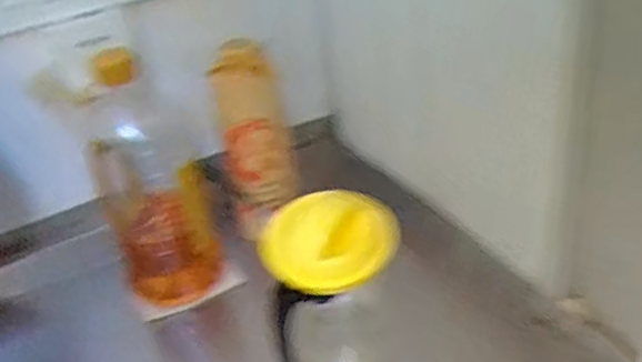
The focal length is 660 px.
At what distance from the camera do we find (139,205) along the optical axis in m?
0.697

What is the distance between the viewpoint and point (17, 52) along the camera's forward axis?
2.575 feet

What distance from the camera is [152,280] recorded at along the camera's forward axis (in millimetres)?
714

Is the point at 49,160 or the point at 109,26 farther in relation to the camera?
the point at 49,160

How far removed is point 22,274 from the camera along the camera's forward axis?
0.760m

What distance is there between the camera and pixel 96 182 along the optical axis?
0.645 metres

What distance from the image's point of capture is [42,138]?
87.1cm

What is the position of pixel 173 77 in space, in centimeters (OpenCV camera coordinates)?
(-15.7, -11.1, 70.1)

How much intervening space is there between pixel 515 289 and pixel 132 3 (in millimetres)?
494

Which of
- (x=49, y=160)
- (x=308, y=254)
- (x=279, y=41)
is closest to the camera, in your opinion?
(x=308, y=254)

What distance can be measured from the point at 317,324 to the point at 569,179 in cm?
25.7

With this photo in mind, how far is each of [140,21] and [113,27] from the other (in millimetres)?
29

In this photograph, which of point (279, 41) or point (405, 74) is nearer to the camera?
point (405, 74)

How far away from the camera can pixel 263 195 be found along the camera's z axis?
76.1 centimetres

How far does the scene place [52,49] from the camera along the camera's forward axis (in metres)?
0.859

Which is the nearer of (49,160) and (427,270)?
(427,270)

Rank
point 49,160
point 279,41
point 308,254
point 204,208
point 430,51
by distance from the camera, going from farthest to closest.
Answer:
point 49,160
point 279,41
point 204,208
point 430,51
point 308,254

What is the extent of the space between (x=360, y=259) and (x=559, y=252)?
17.7cm

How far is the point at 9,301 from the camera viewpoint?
29.88 inches

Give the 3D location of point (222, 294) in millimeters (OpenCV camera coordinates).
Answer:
(-111, 128, 740)

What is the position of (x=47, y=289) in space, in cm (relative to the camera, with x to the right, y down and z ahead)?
(-33.3, 13.2, 79.7)

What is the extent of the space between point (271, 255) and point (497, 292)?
284 mm

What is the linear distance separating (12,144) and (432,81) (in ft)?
1.703
